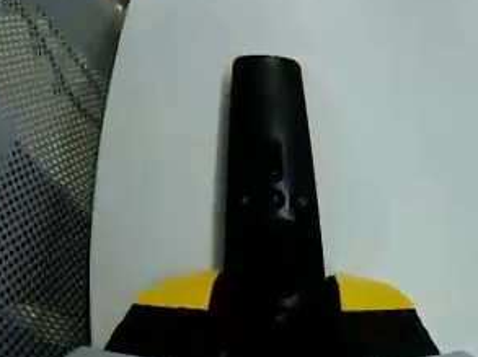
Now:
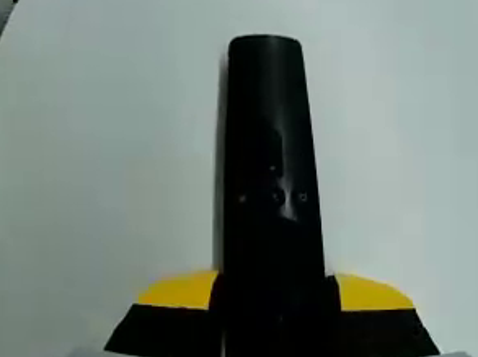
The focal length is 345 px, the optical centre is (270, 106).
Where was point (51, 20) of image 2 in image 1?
[184, 30]
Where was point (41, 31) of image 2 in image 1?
[176, 40]
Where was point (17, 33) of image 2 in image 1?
[141, 41]
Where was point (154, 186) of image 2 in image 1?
[371, 175]
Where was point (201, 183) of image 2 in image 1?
[410, 167]
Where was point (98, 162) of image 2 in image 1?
hidden
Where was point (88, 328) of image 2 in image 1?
hidden
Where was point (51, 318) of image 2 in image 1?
hidden
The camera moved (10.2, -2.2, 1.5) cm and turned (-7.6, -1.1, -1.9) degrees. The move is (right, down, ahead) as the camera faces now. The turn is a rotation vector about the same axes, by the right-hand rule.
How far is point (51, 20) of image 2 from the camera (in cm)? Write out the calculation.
In image 1: (184, 30)
Lens distortion: too large to triangulate
Estimated depth ≈ 20.2 cm
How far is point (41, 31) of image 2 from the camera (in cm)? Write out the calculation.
In image 1: (176, 40)
Lens distortion: too large to triangulate
Estimated depth ≈ 19.6 cm
